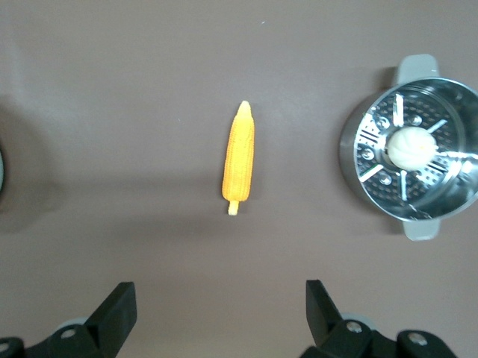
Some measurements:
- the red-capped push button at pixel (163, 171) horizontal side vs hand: Not in the image.
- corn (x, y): (241, 157)
